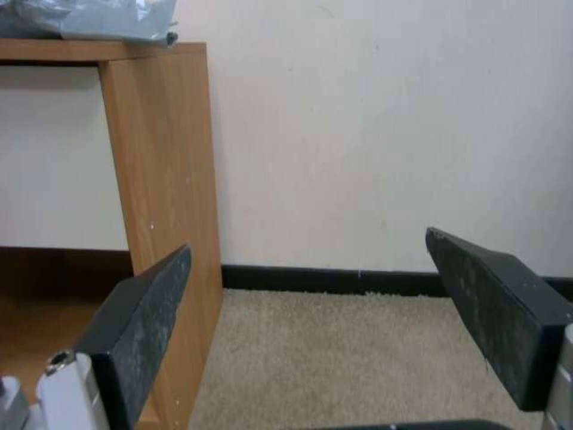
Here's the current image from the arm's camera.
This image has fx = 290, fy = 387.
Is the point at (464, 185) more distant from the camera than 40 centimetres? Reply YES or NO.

YES

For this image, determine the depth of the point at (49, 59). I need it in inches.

9.9 inches

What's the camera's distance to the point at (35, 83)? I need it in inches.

10.7 inches

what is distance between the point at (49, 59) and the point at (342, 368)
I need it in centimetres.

58.6 centimetres

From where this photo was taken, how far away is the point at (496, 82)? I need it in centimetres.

59.9 centimetres

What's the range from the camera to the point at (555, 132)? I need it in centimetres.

62.9 centimetres

